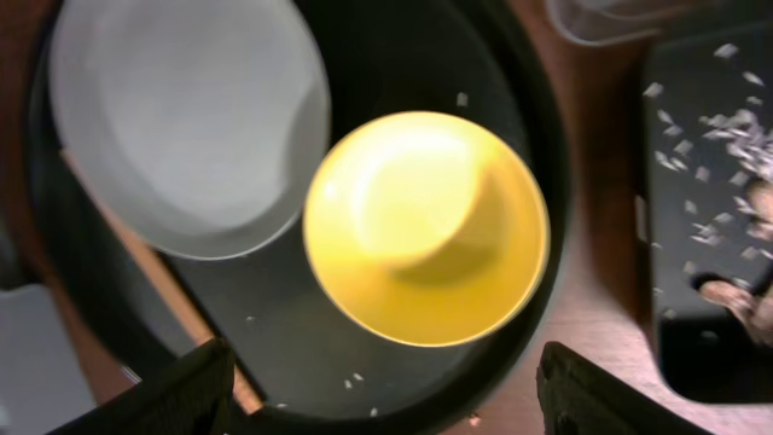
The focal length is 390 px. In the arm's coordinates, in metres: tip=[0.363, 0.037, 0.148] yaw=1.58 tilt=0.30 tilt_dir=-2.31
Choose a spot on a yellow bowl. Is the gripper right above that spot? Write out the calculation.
Yellow bowl: at (425, 216)
Where the gripper would land: (439, 222)
Error right in the image ≈ -0.008 m
Error up in the image ≈ 0.003 m
Image right, in the arm's axes = (cos(yaw), sin(yaw)) = (cos(1.58), sin(1.58)) = (-0.009, 1.000)
Image up, in the arm's axes = (-sin(yaw), cos(yaw)) = (-1.000, -0.009)
Move = error right · image right + error up · image up = -0.008 · (-0.009, 1.000) + 0.003 · (-1.000, -0.009) = (-0.003, -0.008) m
Goal = tip + move = (0.363, 0.037) + (-0.003, -0.008) = (0.360, 0.029) m
Length of the move = √((-0.003)² + (-0.008)²) = 0.009 m
Lined up (within 0.02 m)? 0.009 < 0.02, so yes
